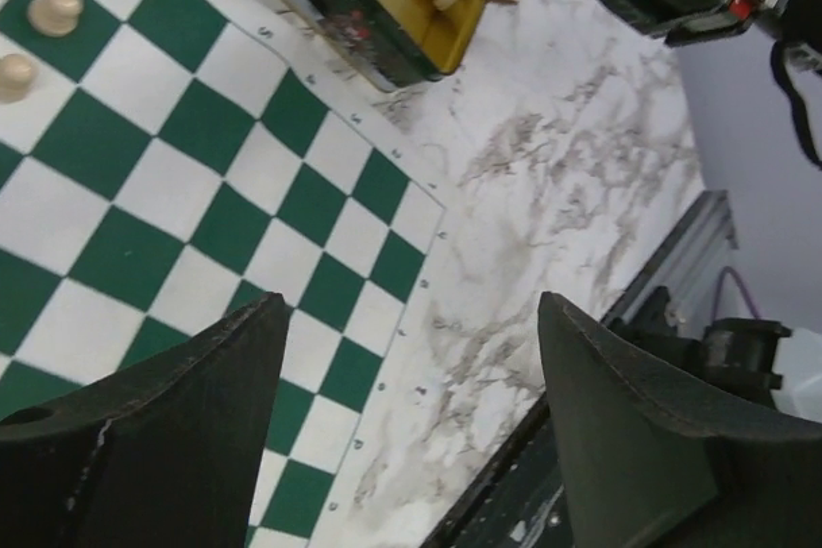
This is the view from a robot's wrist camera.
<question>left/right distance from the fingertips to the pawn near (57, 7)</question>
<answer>5.5 inches left</answer>
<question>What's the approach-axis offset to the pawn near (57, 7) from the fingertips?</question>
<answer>5.1 inches</answer>
